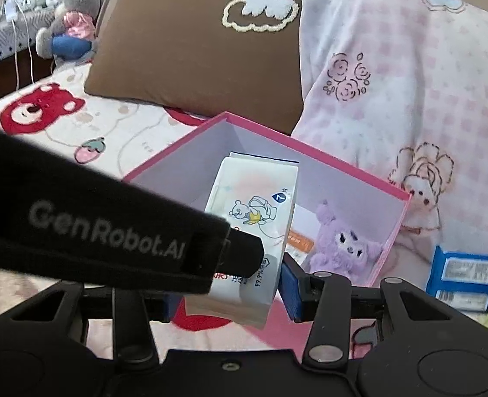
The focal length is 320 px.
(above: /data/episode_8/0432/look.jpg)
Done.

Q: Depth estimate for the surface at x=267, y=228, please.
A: around 14.0 centimetres
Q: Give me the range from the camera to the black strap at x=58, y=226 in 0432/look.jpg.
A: around 4.2 centimetres
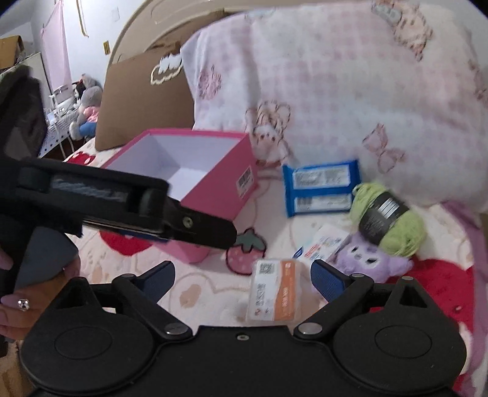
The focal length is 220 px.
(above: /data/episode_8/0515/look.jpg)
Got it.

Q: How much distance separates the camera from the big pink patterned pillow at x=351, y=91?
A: around 30.6 centimetres
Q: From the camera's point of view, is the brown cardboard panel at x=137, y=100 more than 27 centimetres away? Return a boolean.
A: true
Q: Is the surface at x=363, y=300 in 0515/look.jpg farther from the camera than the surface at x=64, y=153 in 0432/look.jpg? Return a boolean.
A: false
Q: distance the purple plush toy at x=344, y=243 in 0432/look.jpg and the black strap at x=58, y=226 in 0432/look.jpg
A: around 36.8 centimetres
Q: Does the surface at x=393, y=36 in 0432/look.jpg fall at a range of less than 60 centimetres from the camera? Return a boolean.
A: true
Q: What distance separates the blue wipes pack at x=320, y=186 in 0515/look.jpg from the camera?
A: around 34.1 centimetres
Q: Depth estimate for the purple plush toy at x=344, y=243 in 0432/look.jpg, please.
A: around 37.6 centimetres
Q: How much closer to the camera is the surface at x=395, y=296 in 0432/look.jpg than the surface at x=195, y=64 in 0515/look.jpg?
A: 36.6 centimetres
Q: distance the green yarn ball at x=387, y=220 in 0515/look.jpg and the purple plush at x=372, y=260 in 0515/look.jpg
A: around 5.4 centimetres
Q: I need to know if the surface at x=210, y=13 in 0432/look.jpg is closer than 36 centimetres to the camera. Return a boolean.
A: false
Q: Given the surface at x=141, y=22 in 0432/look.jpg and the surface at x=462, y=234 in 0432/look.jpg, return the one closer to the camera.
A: the surface at x=462, y=234 in 0432/look.jpg
